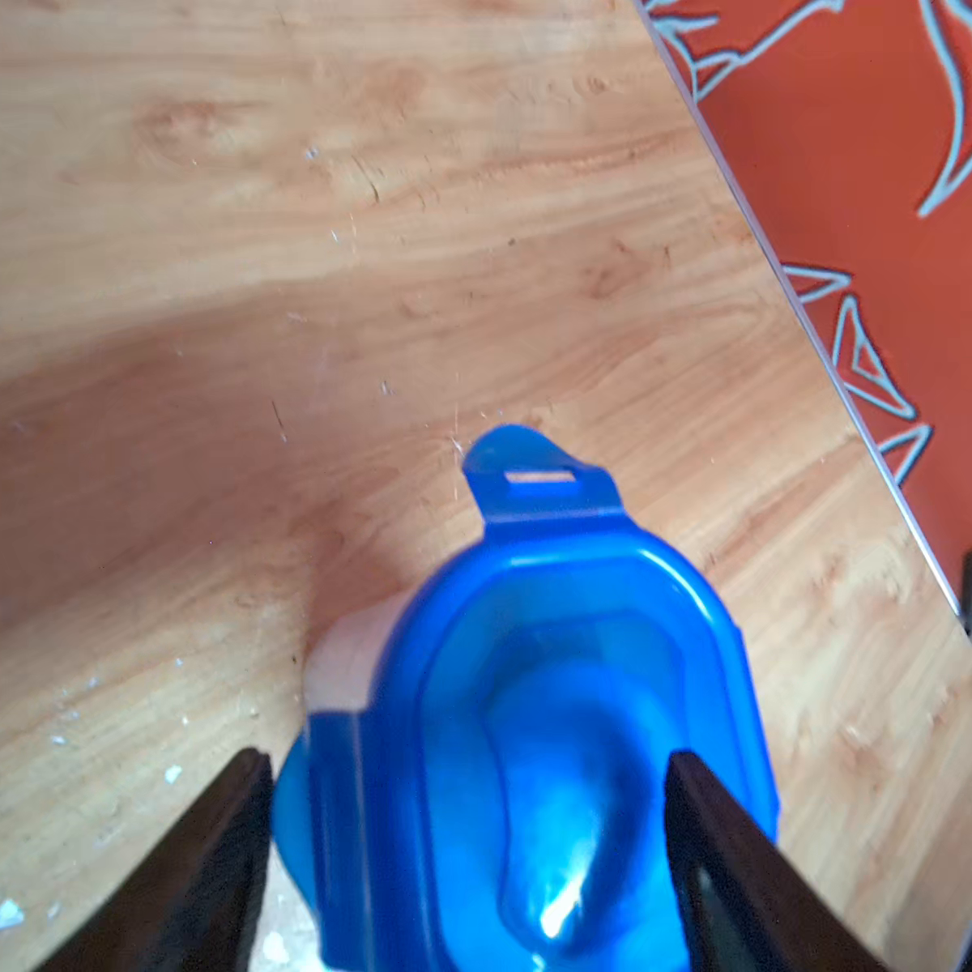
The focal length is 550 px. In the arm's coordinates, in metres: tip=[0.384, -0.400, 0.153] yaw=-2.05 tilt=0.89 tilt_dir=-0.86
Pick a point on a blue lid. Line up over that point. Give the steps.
Blue lid: pixel (471, 801)
Spot straight below the gripper: (476, 778)
Offset right in the picture ≈ -0.006 m
Offset up in the picture ≈ -0.002 m
Picture right, in the arm's axes = (cos(yaw), sin(yaw)) = (cos(-2.05), sin(-2.05)) = (-0.461, -0.887)
Picture up, in the arm's axes = (-sin(yaw), cos(yaw)) = (0.887, -0.461)
Move = offset right * picture right + offset up * picture up = -0.006 * (-0.461, -0.887) + (-0.002) * (0.887, -0.461) = (0.001, 0.006) m
Target = tip + move = (0.384, -0.400) + (0.001, 0.006) = (0.385, -0.394) m
Distance to move = sqrt(0.001^2 + 0.006^2) = 0.006 m
Already lined up (within 0.02 m)? 0.006 < 0.02, so yes
